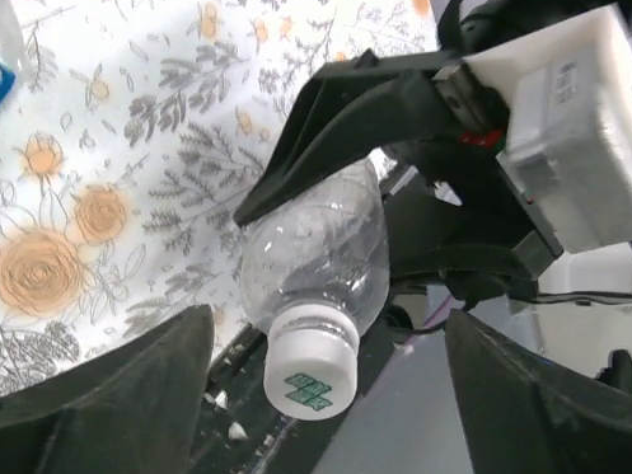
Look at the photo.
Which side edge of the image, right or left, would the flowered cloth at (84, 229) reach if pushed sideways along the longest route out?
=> right
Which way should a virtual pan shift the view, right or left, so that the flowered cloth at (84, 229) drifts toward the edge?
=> right
